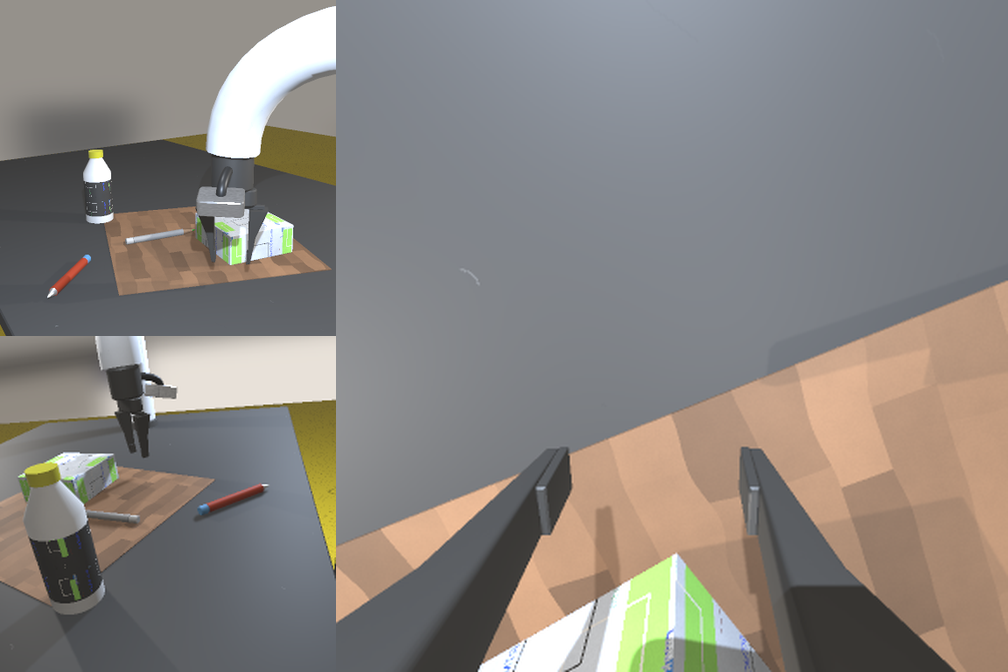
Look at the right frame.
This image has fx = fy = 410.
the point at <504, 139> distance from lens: 13 centimetres.
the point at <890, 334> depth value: 13 centimetres.
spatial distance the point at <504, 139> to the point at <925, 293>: 14 centimetres.
